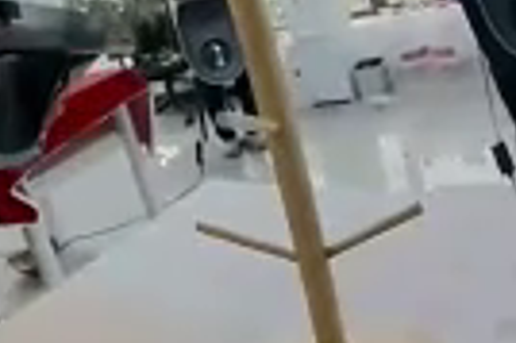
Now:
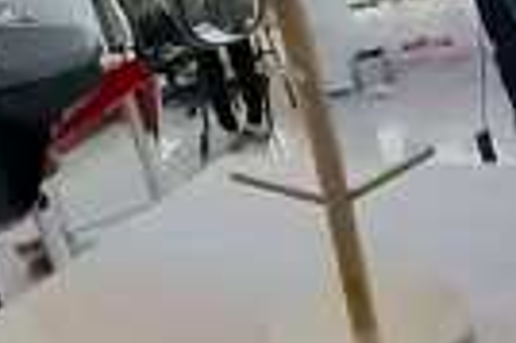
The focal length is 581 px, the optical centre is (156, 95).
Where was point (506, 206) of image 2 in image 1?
[504, 248]
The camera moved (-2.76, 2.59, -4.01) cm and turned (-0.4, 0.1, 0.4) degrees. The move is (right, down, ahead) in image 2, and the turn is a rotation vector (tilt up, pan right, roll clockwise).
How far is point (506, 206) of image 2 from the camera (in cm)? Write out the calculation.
Match in image 1: (504, 248)
Lens distortion: too large to triangulate
Estimated depth: about 52.2 cm
